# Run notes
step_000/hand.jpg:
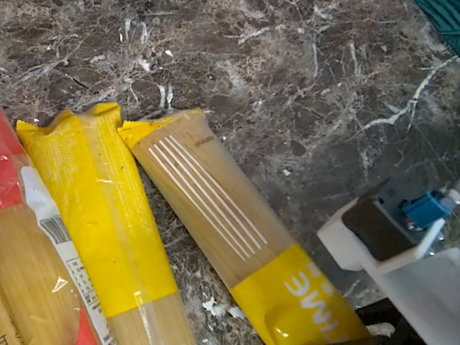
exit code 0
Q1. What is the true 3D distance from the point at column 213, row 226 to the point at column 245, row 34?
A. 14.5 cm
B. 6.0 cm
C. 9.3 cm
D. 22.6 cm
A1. D.

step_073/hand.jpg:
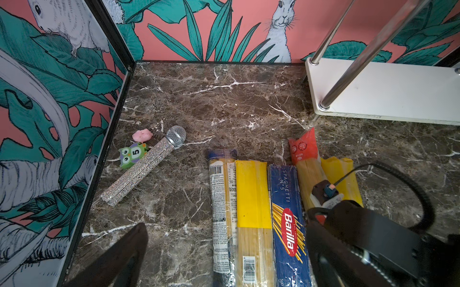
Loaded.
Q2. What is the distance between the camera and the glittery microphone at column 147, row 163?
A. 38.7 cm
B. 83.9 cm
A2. A.

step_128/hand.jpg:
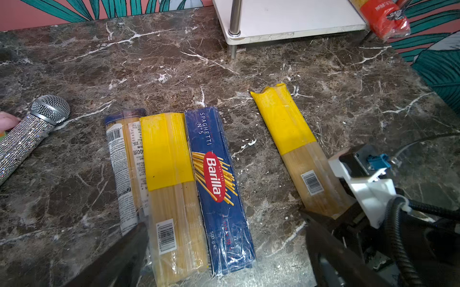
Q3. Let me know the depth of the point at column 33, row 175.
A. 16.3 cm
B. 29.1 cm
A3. B.

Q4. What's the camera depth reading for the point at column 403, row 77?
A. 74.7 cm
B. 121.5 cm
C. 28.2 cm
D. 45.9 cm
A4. D.

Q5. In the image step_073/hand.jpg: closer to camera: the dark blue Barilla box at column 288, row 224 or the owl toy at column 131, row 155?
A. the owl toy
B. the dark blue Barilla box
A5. B.

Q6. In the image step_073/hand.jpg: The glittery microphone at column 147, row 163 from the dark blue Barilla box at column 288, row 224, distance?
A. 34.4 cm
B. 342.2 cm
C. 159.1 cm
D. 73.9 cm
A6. A.

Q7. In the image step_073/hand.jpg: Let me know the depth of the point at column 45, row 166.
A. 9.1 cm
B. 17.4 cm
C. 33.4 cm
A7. C.

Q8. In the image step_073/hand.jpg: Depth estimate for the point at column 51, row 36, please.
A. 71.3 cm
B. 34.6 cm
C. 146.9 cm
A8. B.

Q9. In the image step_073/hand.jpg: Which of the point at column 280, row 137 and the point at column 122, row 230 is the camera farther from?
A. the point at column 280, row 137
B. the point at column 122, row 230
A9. A.

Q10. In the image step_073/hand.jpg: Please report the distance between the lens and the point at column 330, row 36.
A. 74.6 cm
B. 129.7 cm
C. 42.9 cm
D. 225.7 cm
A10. C.

